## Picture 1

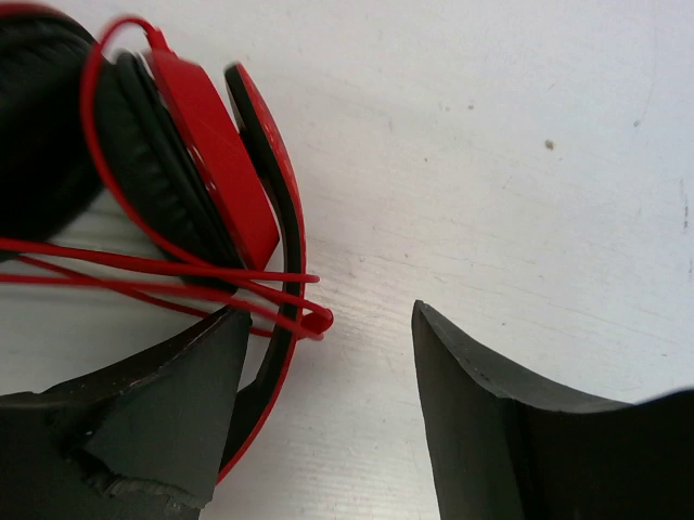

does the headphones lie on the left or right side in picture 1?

left

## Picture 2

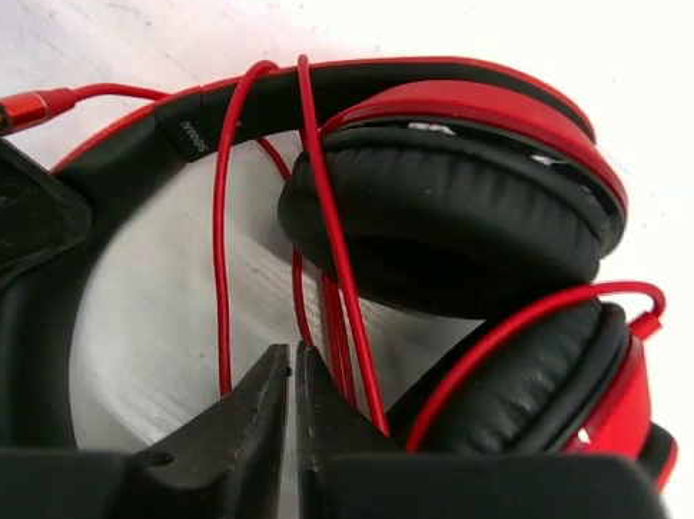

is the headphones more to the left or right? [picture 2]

right

